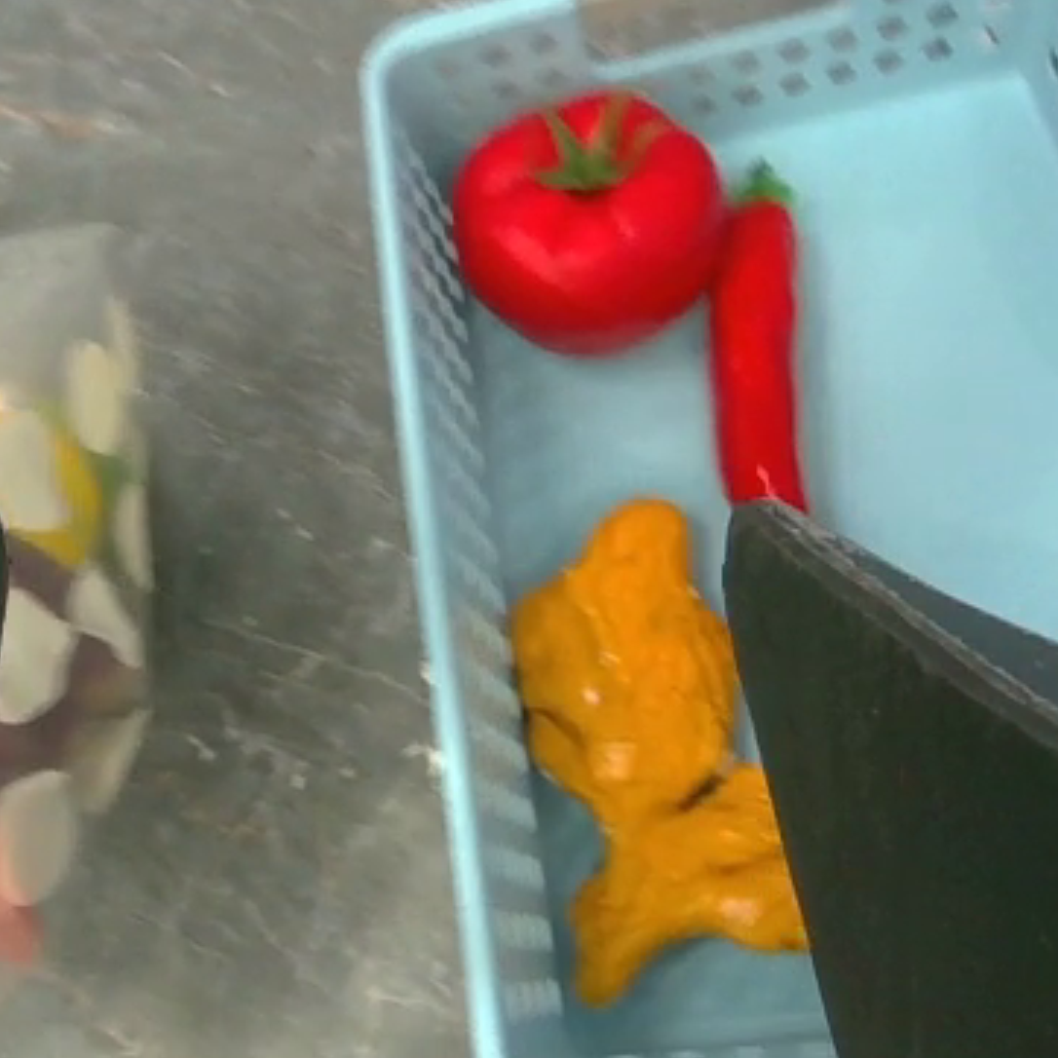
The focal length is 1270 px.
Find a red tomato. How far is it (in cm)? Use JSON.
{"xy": [585, 194], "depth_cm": 36.3}
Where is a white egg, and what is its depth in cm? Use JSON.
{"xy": [42, 638], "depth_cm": 28.8}
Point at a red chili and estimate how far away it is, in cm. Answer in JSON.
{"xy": [758, 258], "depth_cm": 37.3}
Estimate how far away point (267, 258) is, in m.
0.462
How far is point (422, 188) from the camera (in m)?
0.398
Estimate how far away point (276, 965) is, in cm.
36.0
